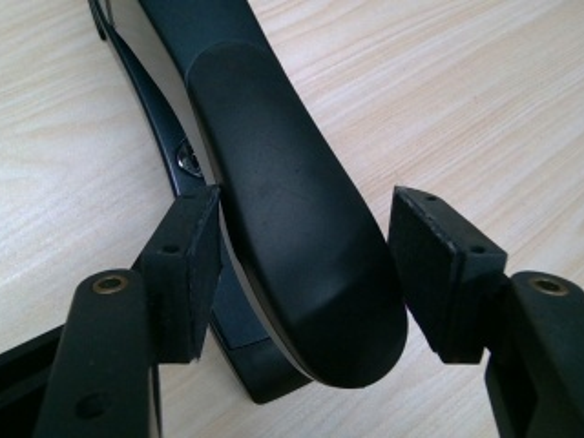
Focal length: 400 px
Query: From the camera's viewpoint, is point 365,135 closer in than point 398,325? Write 1 for yes and 0 for no.
Result: 0
Query: how far point 103,223 from point 398,325
Result: Looks like 13.6 centimeters.
Query: Check which of point 356,239 and point 103,223 is farther from the camera.
Result: Point 103,223, by depth.
Query: how far away is point 356,145 from the camera in this shot
Result: I'd estimate 21.6 centimeters.
Query: Given 33 centimeters, is point 458,90 nearer the camera than that? Write 1 for yes and 0 for no.
Result: 1
